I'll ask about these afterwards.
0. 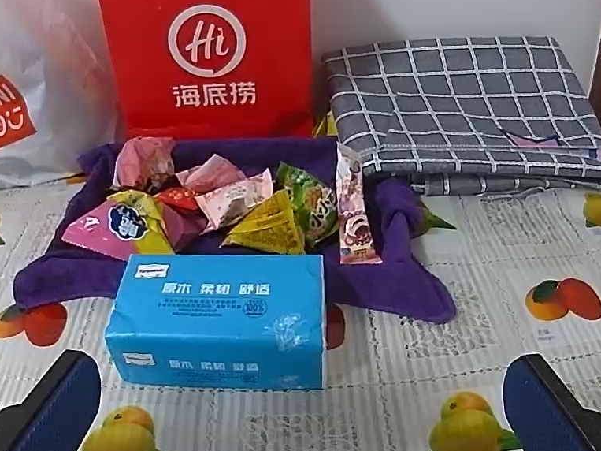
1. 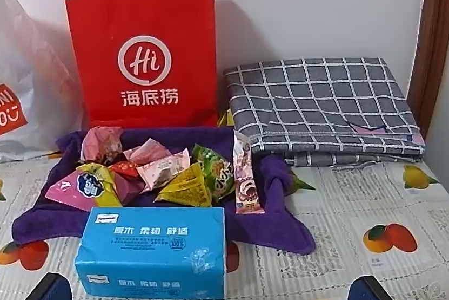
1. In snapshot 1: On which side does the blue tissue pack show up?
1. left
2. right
1
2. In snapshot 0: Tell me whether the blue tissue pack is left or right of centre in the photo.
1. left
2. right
1
